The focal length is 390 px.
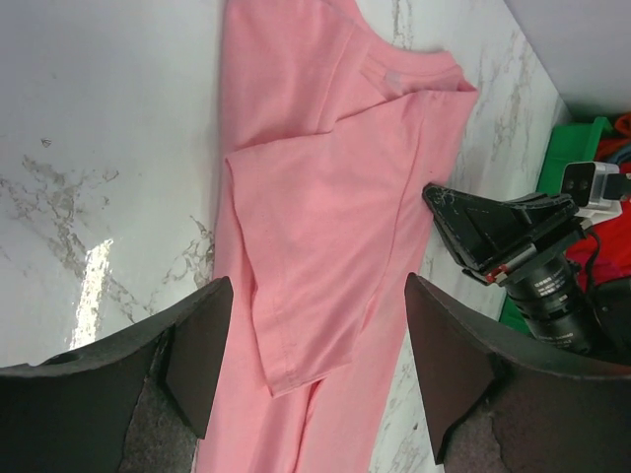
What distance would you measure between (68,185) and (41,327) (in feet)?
0.199

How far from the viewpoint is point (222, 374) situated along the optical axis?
0.228 meters

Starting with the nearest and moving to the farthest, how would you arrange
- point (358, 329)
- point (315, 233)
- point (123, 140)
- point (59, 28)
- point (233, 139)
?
1. point (59, 28)
2. point (123, 140)
3. point (233, 139)
4. point (315, 233)
5. point (358, 329)

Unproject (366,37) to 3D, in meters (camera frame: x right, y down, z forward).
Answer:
(0.027, -0.121, 0.232)

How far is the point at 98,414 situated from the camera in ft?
0.199

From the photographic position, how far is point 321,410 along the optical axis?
0.310 metres

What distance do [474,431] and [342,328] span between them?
0.203 metres

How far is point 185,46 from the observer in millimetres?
171

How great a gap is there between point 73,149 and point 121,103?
2.7 centimetres

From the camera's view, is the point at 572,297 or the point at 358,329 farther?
the point at 572,297

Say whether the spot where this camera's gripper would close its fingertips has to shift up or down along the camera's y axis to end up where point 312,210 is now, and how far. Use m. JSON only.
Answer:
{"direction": "up", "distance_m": 0.036}

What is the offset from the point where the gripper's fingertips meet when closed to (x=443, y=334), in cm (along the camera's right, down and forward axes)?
(3.4, 0.7, -4.5)

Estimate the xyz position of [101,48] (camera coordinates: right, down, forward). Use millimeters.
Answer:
(-86, -74, 149)

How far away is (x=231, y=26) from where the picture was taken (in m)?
0.183

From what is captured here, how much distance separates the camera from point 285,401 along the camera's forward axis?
0.278 m

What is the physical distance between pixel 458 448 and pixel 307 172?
16.5 cm

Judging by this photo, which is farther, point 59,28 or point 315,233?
point 315,233

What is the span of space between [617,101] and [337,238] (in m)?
0.501

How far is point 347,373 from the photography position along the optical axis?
32.1 cm

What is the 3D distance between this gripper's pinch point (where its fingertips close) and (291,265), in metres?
0.091

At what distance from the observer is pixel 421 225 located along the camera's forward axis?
34.2cm

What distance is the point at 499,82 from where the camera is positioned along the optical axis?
0.401 m

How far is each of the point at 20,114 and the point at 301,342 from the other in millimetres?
194

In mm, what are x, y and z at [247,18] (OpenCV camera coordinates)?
(-36, -108, 187)

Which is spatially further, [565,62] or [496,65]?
[565,62]

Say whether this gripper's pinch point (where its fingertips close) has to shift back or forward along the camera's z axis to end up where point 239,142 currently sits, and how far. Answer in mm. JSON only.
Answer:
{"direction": "forward", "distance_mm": 52}

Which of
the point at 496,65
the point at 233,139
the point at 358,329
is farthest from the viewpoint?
the point at 496,65
